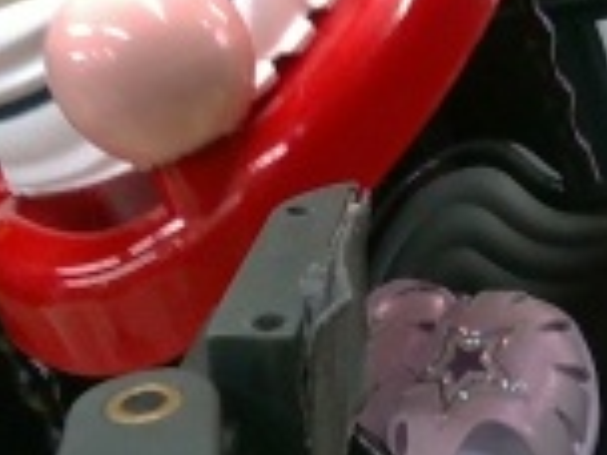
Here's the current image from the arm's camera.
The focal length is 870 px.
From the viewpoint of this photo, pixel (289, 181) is 14 centimeters away.
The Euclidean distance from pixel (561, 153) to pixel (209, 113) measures 31 centimeters.
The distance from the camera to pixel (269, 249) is 9 centimeters.
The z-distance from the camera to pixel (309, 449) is 8 centimeters.
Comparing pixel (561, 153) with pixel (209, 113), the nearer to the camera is pixel (209, 113).
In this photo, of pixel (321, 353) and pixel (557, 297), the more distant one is pixel (557, 297).
